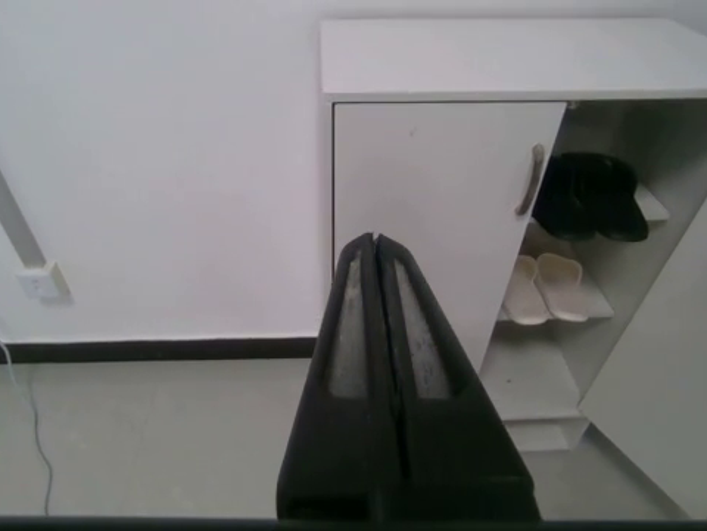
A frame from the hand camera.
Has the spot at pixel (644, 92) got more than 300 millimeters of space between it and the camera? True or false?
True.
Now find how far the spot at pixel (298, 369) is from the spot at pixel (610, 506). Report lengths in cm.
Close to 82.5 centimeters.
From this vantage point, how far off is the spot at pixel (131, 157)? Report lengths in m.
About 0.940 meters.
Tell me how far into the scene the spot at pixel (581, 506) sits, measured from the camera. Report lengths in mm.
About 1125 millimeters.
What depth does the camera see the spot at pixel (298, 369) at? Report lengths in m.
Somewhere near 1.331 meters.
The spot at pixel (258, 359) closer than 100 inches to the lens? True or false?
True.
